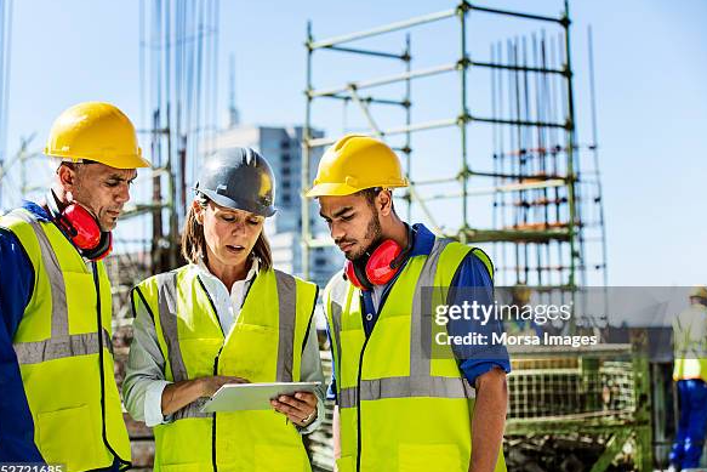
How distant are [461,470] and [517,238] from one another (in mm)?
9381

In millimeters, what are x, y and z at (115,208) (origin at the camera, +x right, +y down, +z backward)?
(-918, -108, -3464)

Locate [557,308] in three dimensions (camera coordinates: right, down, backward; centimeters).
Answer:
(171, 61, -754)

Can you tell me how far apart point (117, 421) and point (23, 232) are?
812 millimetres

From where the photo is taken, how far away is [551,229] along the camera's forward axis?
12553 mm

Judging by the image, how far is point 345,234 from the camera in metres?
3.38

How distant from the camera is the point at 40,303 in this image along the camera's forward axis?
3097 mm

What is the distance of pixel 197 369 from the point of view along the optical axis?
135 inches

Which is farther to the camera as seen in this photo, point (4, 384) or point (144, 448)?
point (144, 448)

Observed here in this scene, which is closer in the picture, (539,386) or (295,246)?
(539,386)

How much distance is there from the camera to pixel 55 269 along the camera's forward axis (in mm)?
3154

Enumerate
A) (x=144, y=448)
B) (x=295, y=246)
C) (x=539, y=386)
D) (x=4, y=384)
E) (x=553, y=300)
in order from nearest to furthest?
(x=4, y=384)
(x=144, y=448)
(x=539, y=386)
(x=553, y=300)
(x=295, y=246)

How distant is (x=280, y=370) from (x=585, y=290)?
8.89 m

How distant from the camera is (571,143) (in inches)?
490

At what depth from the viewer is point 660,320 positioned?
942 cm

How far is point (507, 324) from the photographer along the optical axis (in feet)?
28.5

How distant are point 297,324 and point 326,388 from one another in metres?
0.41

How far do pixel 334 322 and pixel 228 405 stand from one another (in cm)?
56

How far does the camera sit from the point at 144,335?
11.4ft

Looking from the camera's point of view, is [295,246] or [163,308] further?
[295,246]

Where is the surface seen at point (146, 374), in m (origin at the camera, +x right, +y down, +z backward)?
(-0.80, 0.53, -3.45)

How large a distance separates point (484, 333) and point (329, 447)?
193 inches

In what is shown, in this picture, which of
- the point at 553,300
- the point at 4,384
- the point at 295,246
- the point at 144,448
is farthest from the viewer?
the point at 295,246
